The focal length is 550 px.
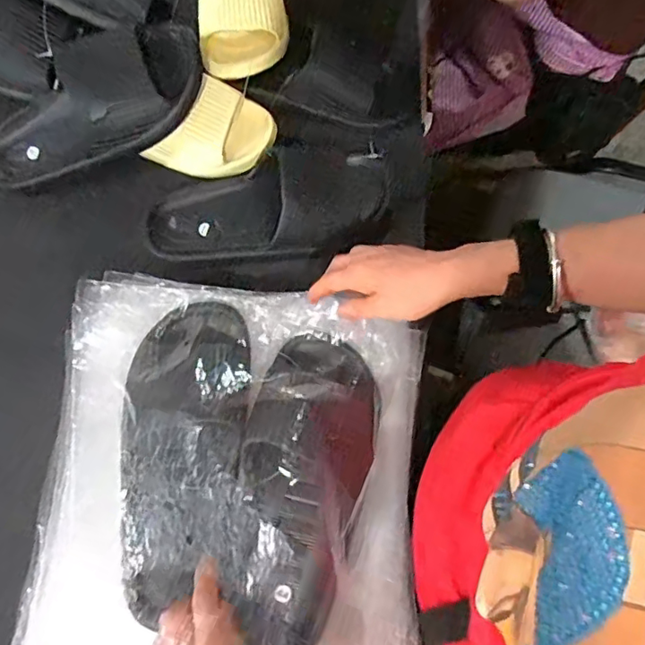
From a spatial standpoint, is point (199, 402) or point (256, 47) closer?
point (199, 402)

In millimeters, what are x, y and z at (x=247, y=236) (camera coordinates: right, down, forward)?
(-80, -92, 580)

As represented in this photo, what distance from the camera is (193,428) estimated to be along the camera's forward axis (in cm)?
41.0

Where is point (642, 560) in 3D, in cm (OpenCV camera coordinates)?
(10.5, 7.8, 18.4)

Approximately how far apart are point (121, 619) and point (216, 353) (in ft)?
0.75

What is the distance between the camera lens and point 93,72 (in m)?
0.53

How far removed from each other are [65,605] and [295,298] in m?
0.33

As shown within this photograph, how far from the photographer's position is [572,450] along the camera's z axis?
226 mm

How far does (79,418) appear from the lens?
1.616ft

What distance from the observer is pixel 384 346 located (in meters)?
0.53

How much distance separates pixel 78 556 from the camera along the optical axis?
0.46m

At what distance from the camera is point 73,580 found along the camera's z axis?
1.487 ft

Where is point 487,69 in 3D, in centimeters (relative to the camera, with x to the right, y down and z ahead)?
(28.8, -44.2, 96.1)

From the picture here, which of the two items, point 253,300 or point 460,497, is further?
point 253,300

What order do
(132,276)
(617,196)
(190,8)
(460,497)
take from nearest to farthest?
1. (460,497)
2. (132,276)
3. (190,8)
4. (617,196)

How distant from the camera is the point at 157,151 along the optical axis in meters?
0.61

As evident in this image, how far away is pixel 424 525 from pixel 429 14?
31.54 inches

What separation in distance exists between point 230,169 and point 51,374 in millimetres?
308

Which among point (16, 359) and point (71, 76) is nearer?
point (71, 76)

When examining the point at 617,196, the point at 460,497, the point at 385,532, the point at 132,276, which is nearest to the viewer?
the point at 460,497

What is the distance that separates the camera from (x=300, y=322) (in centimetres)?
53.2

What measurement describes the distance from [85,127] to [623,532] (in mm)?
566

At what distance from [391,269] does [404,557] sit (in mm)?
238
